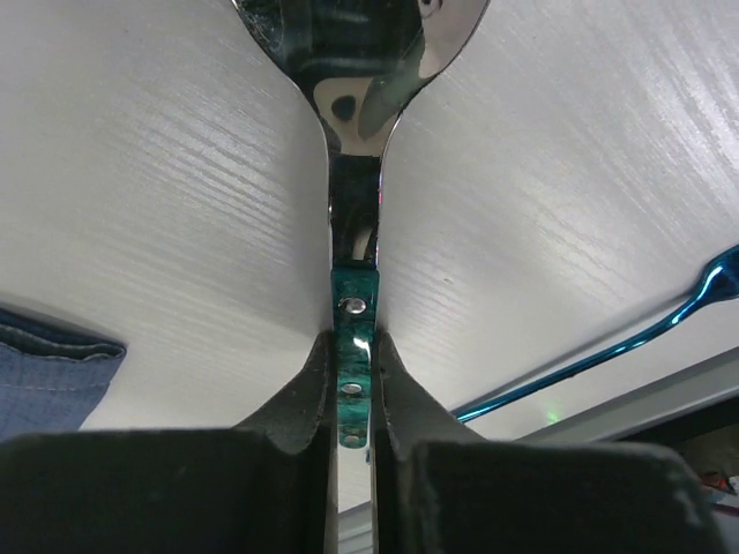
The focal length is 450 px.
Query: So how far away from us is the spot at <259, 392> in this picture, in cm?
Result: 17.3
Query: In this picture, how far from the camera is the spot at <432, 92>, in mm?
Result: 90
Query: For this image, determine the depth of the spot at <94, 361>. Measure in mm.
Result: 142
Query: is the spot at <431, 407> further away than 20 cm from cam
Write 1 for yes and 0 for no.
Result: 0
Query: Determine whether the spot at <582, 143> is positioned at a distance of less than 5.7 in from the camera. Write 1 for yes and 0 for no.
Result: 1
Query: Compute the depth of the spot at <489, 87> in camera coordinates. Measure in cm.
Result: 9.0
